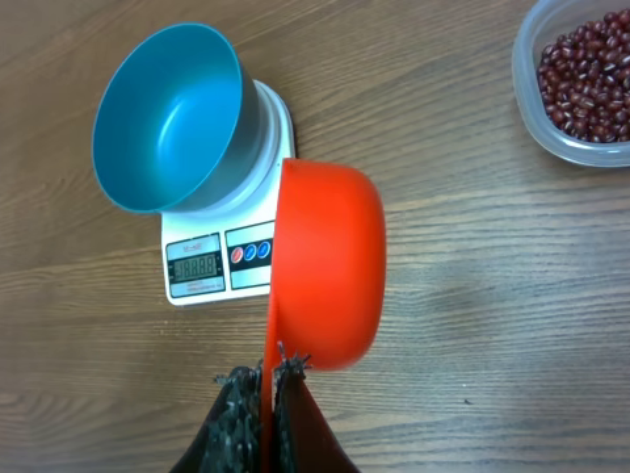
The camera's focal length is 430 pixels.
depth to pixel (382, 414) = 33.0 centimeters
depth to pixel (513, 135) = 33.1 centimeters
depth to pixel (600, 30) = 28.1 centimeters
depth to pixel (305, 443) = 6.1 centimeters
